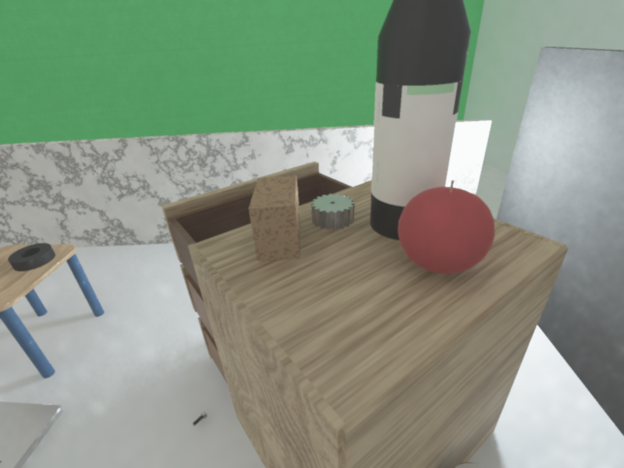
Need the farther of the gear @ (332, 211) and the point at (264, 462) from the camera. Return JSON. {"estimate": "point at (264, 462)"}
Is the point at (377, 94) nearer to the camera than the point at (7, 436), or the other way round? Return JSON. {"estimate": "point at (377, 94)"}
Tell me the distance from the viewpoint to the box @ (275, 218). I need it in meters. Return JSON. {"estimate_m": 0.308}
